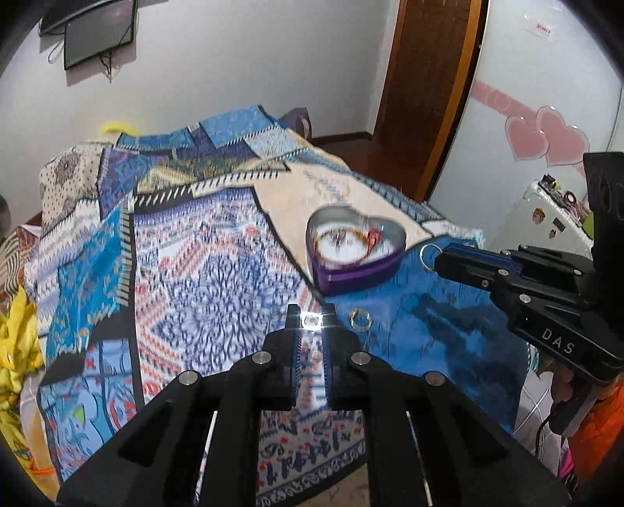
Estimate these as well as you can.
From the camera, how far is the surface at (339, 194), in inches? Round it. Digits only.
13
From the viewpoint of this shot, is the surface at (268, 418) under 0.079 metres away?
nope
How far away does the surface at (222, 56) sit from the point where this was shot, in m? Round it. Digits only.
0.93
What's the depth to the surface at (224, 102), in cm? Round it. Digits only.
116
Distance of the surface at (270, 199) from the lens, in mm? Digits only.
310
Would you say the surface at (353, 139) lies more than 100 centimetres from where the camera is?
yep
